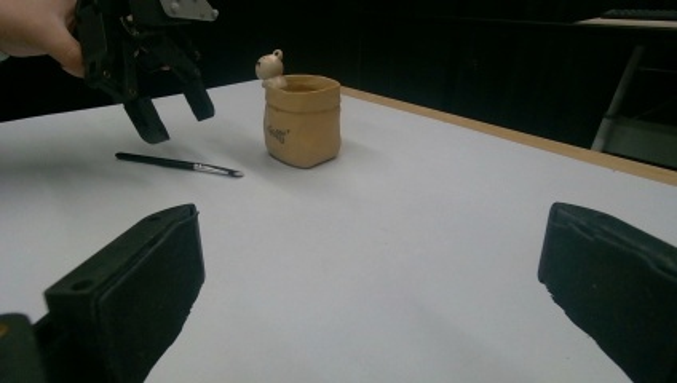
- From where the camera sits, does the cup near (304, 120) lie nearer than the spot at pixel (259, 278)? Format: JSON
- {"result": false}
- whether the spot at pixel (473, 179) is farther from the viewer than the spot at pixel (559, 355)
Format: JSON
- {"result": true}
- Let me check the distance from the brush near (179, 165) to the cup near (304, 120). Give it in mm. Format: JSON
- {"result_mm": 135}
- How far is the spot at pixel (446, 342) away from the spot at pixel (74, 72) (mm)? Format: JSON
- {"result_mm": 346}
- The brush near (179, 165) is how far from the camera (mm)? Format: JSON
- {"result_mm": 348}
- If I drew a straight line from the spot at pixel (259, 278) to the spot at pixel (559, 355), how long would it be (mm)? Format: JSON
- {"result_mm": 169}
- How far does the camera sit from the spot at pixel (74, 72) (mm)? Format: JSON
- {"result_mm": 288}
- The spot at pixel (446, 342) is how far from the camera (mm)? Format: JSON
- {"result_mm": 179}
